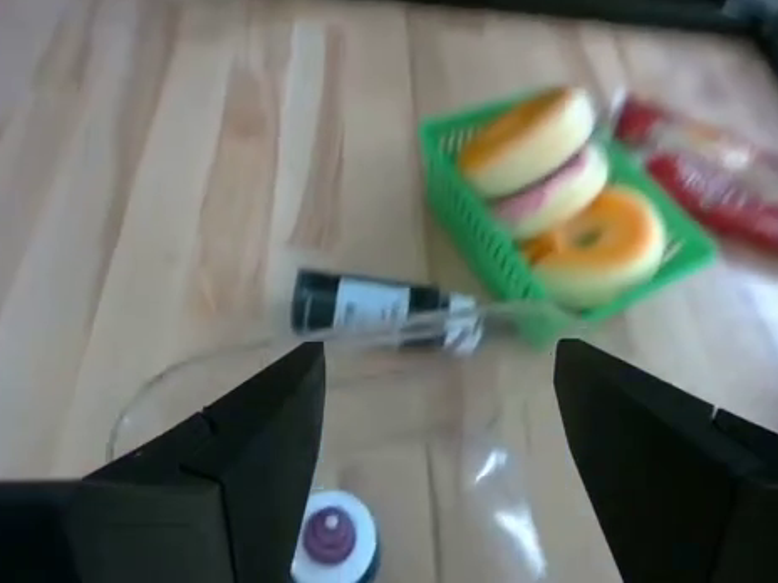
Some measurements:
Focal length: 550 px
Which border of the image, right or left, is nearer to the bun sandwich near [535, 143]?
right

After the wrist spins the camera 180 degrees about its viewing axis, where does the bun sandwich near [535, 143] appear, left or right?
left

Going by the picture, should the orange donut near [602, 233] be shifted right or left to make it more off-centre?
right

